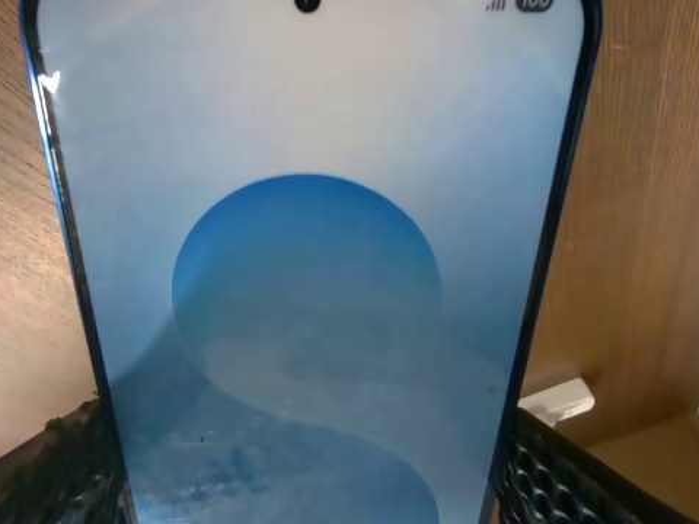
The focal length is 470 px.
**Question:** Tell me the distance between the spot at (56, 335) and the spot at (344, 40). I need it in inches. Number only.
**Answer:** 11

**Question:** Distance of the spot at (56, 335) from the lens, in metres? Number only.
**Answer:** 0.27

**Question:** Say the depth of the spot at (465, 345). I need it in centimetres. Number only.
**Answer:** 9

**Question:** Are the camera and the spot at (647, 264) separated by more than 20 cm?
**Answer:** Yes.

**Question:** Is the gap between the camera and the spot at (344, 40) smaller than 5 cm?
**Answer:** No.

